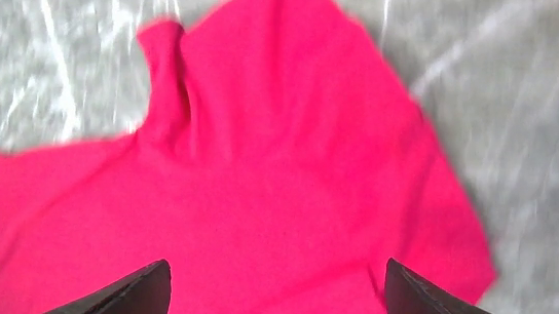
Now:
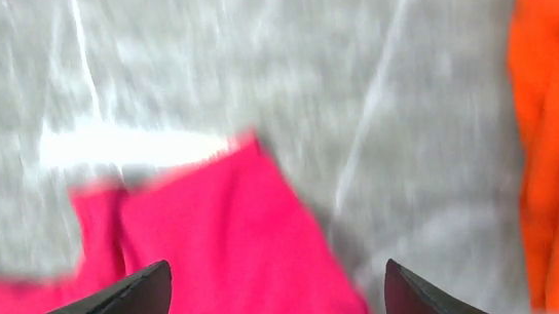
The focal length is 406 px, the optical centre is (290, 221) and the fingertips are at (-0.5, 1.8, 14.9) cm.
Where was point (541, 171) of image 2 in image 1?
out of view
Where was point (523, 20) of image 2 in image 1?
out of view
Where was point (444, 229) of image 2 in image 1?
[503, 24]
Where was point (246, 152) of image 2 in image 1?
out of view
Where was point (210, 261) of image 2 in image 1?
[265, 86]
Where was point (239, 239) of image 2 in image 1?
[292, 60]
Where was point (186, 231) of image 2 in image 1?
[240, 58]
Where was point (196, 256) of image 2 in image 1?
[252, 83]
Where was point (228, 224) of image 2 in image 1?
[279, 45]
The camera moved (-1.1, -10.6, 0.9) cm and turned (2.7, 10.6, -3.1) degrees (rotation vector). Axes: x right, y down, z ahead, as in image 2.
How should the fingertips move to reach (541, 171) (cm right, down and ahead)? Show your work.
Same point in image 1: out of view, so can't triangulate
Depth by eye ≈ 22.2 cm
Right of the camera ≈ 13.9 cm
Down from the camera ≈ -2.8 cm
From the fingertips = (right, down, depth) − fingertips = (13.9, -2.8, 22.2) − (-0.5, 1.8, 14.9) = (14.4, -4.6, 7.3) cm
Is that point where the fingertips would close? no
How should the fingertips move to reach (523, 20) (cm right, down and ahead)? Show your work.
Same point in image 1: out of view, so can't triangulate
Depth by eye ≈ 22.0 cm
Right of the camera ≈ 12.9 cm
Down from the camera ≈ -11.1 cm
From the fingertips = (right, down, depth) − fingertips = (12.9, -11.1, 22.0) − (-0.5, 1.8, 14.9) = (13.4, -12.9, 7.1) cm
Is that point where the fingertips would close? no
